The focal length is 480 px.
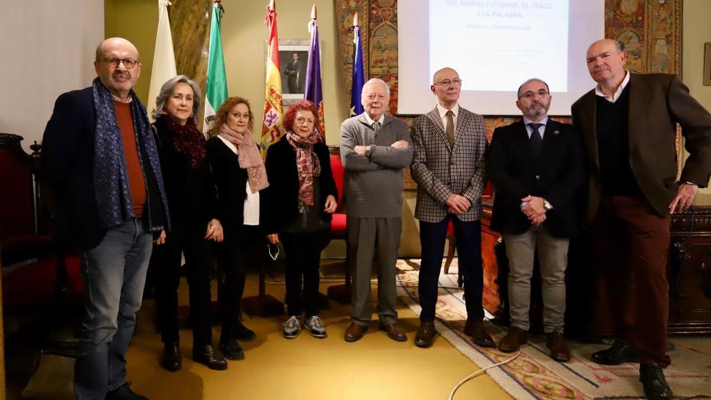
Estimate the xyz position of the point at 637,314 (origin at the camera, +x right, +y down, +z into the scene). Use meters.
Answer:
(1.28, 0.52, 2.19)

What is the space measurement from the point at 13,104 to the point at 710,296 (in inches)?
163

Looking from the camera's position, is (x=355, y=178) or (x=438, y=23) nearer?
(x=355, y=178)

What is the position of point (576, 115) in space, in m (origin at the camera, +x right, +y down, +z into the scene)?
(1.16, -0.44, 2.53)

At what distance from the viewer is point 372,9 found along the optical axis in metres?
4.79

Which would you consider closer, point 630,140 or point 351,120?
point 630,140

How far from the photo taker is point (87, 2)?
381 centimetres

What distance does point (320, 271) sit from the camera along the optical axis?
14.8 ft

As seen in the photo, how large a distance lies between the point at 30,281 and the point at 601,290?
292cm

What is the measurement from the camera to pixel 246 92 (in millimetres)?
4789

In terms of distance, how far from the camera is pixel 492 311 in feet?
10.3

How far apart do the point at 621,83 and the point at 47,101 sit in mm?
3445

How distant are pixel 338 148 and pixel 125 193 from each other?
3098 millimetres

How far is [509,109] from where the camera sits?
4984mm

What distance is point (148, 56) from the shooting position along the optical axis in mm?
4660

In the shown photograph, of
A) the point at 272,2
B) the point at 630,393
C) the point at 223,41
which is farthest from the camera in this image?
the point at 223,41

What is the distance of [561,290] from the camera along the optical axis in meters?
2.51

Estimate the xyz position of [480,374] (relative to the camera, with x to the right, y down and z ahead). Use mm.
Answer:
(593, 831, 2289)

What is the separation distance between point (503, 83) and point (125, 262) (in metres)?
4.19

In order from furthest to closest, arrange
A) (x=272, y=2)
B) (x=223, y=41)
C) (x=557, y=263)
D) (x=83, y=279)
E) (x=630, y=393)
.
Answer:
1. (x=223, y=41)
2. (x=272, y=2)
3. (x=557, y=263)
4. (x=630, y=393)
5. (x=83, y=279)

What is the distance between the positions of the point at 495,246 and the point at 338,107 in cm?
249

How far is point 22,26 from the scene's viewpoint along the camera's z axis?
9.33ft
